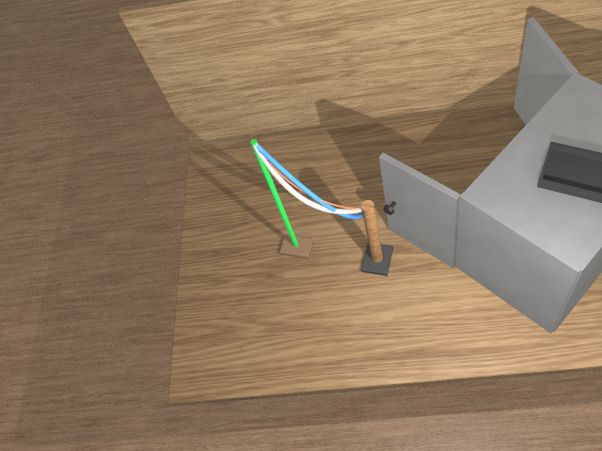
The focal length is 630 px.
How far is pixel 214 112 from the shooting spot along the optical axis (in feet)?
5.822

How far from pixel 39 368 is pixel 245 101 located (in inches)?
52.91

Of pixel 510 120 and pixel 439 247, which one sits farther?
pixel 510 120

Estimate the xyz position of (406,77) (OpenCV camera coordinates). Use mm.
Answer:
(283, -396, 1669)

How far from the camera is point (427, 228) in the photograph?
55.77 inches

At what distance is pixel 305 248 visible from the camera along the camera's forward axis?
1.578 meters

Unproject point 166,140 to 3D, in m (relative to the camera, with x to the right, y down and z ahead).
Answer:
(-0.597, -0.377, 2.802)

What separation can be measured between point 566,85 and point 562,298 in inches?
17.74

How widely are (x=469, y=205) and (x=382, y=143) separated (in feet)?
1.770

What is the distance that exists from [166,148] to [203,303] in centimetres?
136.0

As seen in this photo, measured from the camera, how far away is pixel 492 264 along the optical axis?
133.5 cm

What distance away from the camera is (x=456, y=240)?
137.9cm

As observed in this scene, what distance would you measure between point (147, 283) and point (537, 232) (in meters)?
1.674

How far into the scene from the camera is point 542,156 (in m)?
1.233

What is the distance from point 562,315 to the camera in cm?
128.5

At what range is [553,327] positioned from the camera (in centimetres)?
133.9

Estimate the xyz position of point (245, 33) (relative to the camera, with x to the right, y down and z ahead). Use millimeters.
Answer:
(-133, -467, 1528)

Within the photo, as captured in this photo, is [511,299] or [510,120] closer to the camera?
[511,299]

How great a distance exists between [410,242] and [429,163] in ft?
0.792

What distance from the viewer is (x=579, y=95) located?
1289 millimetres
